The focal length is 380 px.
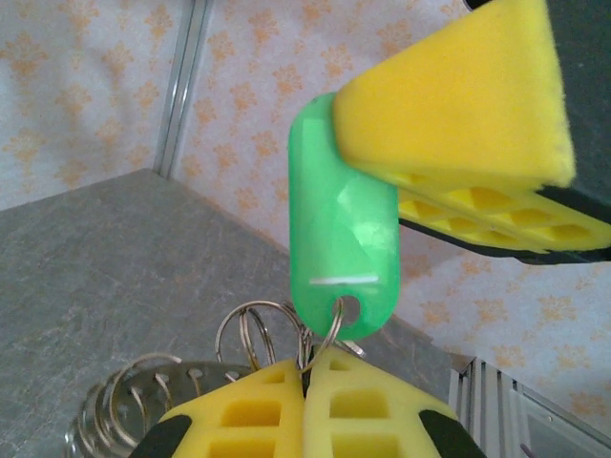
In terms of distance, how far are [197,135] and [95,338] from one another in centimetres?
45.6

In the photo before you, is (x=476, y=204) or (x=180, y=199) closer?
(x=476, y=204)

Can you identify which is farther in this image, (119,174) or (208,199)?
(208,199)

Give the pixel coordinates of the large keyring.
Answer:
[115,409]

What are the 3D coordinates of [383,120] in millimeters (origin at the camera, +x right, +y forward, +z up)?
(15, 66, 19)

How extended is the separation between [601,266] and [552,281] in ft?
0.22

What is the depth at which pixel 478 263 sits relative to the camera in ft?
2.03

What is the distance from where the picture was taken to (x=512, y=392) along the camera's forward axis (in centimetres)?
63.3

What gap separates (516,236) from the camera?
0.09 meters

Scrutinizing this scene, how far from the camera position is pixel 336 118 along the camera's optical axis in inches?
2.77

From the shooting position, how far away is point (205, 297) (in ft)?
1.83

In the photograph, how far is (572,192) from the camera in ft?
0.20

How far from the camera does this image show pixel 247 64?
0.66m

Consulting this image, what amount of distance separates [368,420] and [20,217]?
647 millimetres

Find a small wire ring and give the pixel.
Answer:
[329, 334]

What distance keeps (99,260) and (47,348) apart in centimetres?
15.5

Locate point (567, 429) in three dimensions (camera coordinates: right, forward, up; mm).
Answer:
(437, 610, -328)

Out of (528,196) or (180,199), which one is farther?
(180,199)

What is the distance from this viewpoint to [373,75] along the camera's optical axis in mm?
67
